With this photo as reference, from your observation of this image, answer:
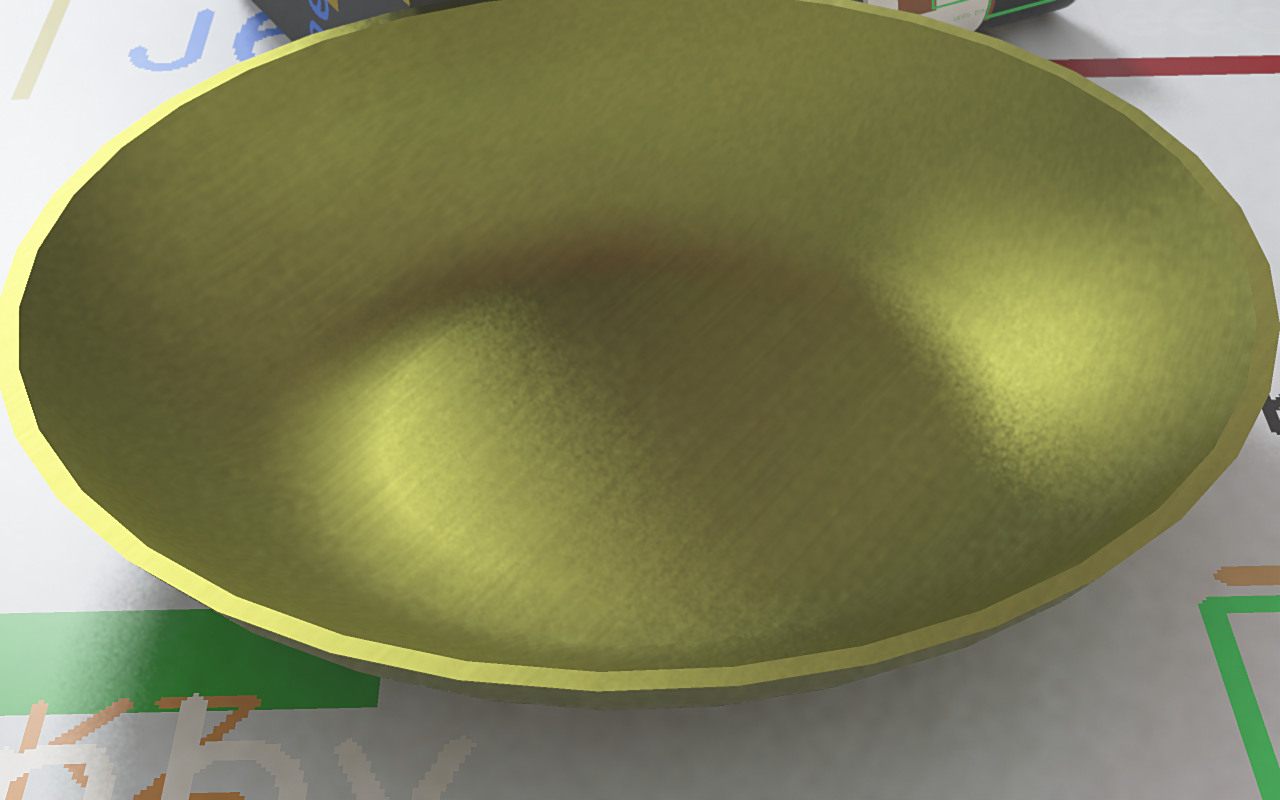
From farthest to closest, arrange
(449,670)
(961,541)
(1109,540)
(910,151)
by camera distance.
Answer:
1. (910,151)
2. (961,541)
3. (1109,540)
4. (449,670)

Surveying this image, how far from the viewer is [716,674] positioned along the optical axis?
24.1cm

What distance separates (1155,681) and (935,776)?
1.34 inches

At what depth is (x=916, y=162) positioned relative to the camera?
36.0 centimetres

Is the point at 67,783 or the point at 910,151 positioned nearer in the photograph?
the point at 67,783

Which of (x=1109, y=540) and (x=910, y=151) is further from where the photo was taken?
(x=910, y=151)

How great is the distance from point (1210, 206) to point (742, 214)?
79mm

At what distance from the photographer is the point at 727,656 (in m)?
0.280

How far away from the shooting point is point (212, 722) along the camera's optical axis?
0.282 meters

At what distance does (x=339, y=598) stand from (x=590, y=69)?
0.123 meters

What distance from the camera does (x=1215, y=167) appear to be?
0.390 metres

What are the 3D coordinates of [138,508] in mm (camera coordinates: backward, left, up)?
(-282, 63, -14)

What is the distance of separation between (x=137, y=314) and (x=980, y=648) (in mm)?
128

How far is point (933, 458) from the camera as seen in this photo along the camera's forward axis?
318 millimetres

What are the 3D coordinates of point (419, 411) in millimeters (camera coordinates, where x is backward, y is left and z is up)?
(-328, 32, -2)

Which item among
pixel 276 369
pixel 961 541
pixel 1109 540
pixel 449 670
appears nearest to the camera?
pixel 449 670

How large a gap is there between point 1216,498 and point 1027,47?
5.43 inches

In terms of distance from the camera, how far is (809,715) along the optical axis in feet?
0.925

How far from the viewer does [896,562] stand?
0.982ft

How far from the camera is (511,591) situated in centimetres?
29.6

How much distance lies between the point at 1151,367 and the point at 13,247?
0.616 feet

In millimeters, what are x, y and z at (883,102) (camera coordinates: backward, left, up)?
(-365, -40, 48)

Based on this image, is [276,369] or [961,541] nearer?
[961,541]
